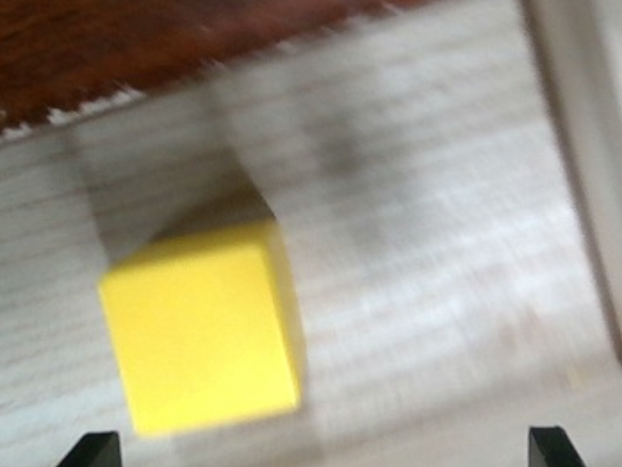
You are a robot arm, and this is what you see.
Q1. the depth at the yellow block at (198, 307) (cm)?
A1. 19.5 centimetres.

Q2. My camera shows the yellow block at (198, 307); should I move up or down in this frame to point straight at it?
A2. Up.

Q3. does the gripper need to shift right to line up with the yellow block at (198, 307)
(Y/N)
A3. N.

